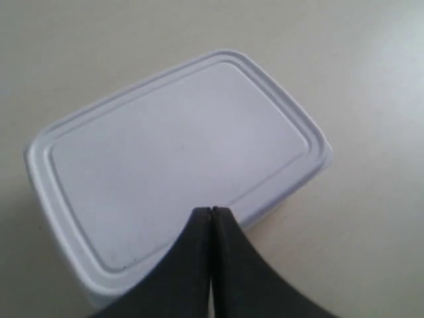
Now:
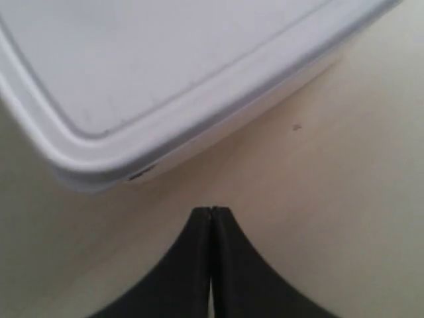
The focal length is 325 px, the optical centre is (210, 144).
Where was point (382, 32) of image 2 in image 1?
[314, 187]
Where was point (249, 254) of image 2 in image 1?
on the gripper
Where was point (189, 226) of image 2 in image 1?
on the gripper
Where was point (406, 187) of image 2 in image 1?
[337, 306]
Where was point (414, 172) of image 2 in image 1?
[342, 294]
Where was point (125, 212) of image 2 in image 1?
out of view
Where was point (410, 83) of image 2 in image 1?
[335, 225]
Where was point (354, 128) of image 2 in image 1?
[298, 259]
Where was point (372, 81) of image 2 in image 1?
[309, 223]
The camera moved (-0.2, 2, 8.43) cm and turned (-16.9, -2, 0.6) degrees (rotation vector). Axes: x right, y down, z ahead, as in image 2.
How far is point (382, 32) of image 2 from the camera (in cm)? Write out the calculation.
Same point in image 1: (314, 187)
Lens distortion: small
Corrected for the turn = (314, 187) rotated by (16.9, 2, -0.6) degrees = (327, 89)
Parallax in y = 89 - 32 = 57 px
Pixels from centre = 89 - 144 = -55 px
Depth = (focal length × move down - pixels from centre × move ahead) / parallax = (325 × 2 - (-55) × 8.43) / 57 = (650 - (-463.65)) / 57 = 1113.65 / 57 = 19.5 cm
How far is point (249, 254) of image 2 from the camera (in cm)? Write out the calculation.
Same point in image 1: it moves with the camera, so can't triangulate
Estimated depth ≈ 8.4 cm
